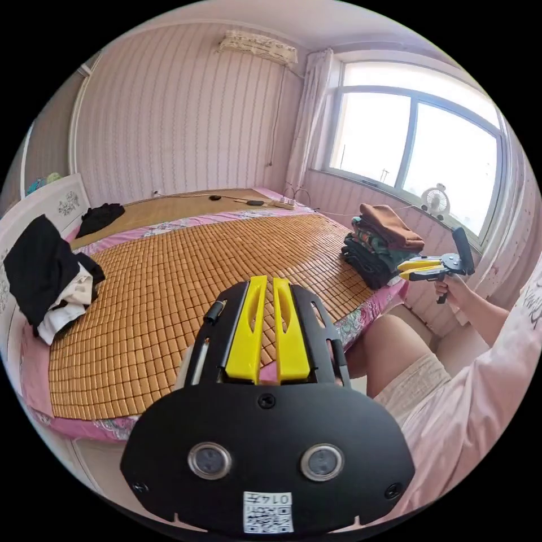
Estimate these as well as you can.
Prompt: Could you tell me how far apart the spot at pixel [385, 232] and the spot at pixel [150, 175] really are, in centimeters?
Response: About 193.0 centimeters, straight-line.

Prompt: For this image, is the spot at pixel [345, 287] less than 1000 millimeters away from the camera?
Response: yes

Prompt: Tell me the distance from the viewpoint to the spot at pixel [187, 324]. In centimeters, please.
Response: About 35.7 centimeters from the camera.

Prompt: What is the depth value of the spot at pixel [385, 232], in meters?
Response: Estimated at 0.490 meters.

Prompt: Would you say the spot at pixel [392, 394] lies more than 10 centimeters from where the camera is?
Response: yes

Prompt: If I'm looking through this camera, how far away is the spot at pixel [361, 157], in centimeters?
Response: 139.0 centimeters from the camera.

